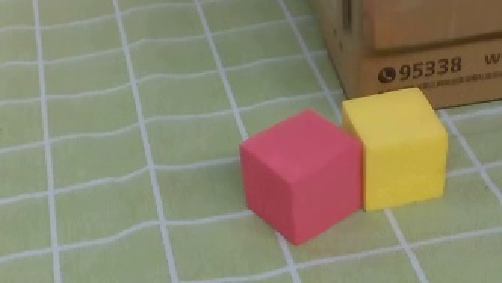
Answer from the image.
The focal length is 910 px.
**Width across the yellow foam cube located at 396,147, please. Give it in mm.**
Roughly 36 mm.

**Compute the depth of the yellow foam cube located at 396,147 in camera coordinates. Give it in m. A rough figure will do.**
Roughly 0.38 m.

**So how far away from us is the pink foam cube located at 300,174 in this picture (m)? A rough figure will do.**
Roughly 0.37 m.

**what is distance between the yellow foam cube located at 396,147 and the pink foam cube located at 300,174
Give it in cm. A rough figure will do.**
Roughly 5 cm.

